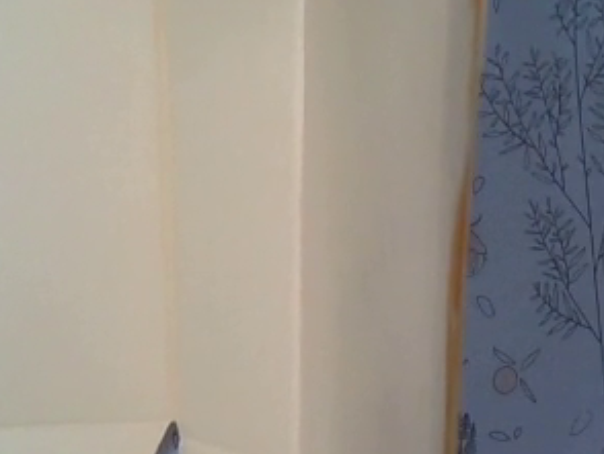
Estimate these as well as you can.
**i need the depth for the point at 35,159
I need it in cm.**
About 21.1 cm

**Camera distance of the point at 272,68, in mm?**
About 206 mm

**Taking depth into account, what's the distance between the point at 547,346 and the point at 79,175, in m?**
About 0.156 m

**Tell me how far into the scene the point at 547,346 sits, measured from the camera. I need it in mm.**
About 262 mm

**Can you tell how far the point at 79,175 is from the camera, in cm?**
About 21.3 cm

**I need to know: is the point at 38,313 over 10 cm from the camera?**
Yes

